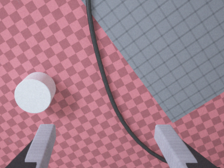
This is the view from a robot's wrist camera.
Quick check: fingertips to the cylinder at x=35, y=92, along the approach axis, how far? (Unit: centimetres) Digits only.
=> 9.1
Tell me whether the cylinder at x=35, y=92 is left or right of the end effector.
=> left
